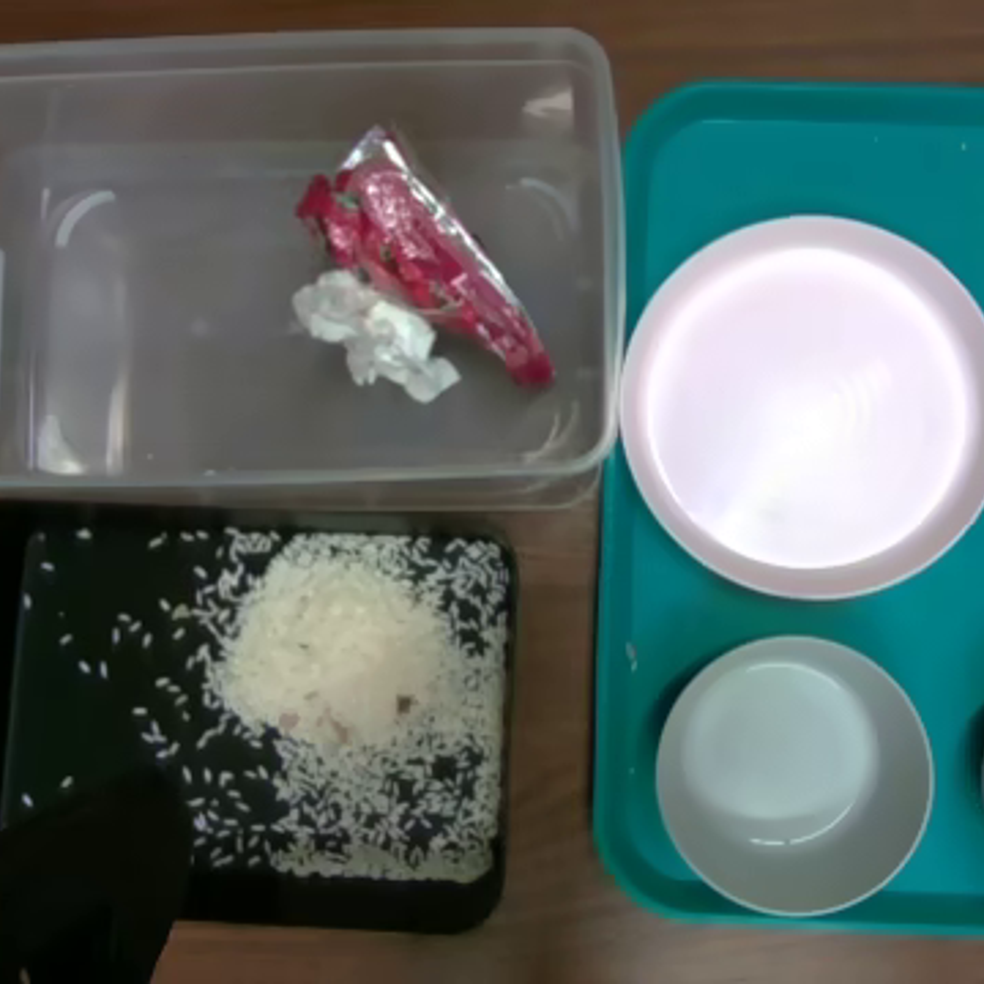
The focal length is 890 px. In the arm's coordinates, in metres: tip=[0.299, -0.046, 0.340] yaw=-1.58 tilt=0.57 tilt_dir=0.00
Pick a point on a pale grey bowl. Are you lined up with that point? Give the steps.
Pale grey bowl: at (794, 774)
Where the gripper would land: (617, 642)
Offset right in the picture ≈ 0.086 m
Offset up in the picture ≈ -0.061 m
Picture right, in the arm's axes = (cos(yaw), sin(yaw)) = (cos(-1.58), sin(-1.58)) = (-0.009, -1.000)
Picture up, in the arm's axes = (-sin(yaw), cos(yaw)) = (1.000, -0.009)
Move = offset right × picture right + offset up × picture up = 0.086 × (-0.009, -1.000) + (-0.061) × (1.000, -0.009) = (-0.062, -0.085) m
New position = tip + move = (0.299, -0.046) + (-0.062, -0.085) = (0.237, -0.131) m
Distance to move = √((-0.062)² + (-0.085)²) = 0.105 m
Lined up (within 0.02 m)? 0.105 ≥ 0.02, so no
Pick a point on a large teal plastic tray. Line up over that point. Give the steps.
Large teal plastic tray: at (837, 151)
Where the gripper would land: (617, 642)
Offset right in the picture ≈ 0.110 m
Offset up in the picture ≈ 0.251 m
Picture right, in the arm's axes = (cos(yaw), sin(yaw)) = (cos(-1.58), sin(-1.58)) = (-0.009, -1.000)
Picture up, in the arm's axes = (-sin(yaw), cos(yaw)) = (1.000, -0.009)
Move = offset right × picture right + offset up × picture up = 0.110 × (-0.009, -1.000) + 0.251 × (1.000, -0.009) = (0.250, -0.112) m
New position = tip + move = (0.299, -0.046) + (0.250, -0.112) = (0.549, -0.158) m
Distance to move = √(0.250² + (-0.112)²) = 0.274 m
Lined up to begin with (within 0.02 m)? 0.274 ≥ 0.02, so no
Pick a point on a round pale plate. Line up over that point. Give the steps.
Round pale plate: at (815, 405)
Where the gripper would land: (617, 642)
Offset right in the picture ≈ 0.097 m
Offset up in the picture ≈ 0.118 m
Picture right, in the arm's axes = (cos(yaw), sin(yaw)) = (cos(-1.58), sin(-1.58)) = (-0.009, -1.000)
Picture up, in the arm's axes = (-sin(yaw), cos(yaw)) = (1.000, -0.009)
Move = offset right × picture right + offset up × picture up = 0.097 × (-0.009, -1.000) + 0.118 × (1.000, -0.009) = (0.117, -0.098) m
New position = tip + move = (0.299, -0.046) + (0.117, -0.098) = (0.416, -0.144) m
Distance to move = √(0.117² + (-0.098)²) = 0.153 m
Lined up to begin with (within 0.02 m)? 0.153 ≥ 0.02, so no
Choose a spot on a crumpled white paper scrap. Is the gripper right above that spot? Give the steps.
Crumpled white paper scrap: at (375, 334)
Where the gripper would land: (617, 642)
Offset right in the picture ≈ -0.112 m
Offset up in the picture ≈ 0.140 m
Picture right, in the arm's axes = (cos(yaw), sin(yaw)) = (cos(-1.58), sin(-1.58)) = (-0.009, -1.000)
Picture up, in the arm's axes = (-sin(yaw), cos(yaw)) = (1.000, -0.009)
Move = offset right × picture right + offset up × picture up = -0.112 × (-0.009, -1.000) + 0.140 × (1.000, -0.009) = (0.141, 0.111) m
New position = tip + move = (0.299, -0.046) + (0.141, 0.111) = (0.440, 0.065) m
Distance to move = √(0.141² + 0.111²) = 0.179 m
Lined up (within 0.02 m)? 0.179 ≥ 0.02, so no
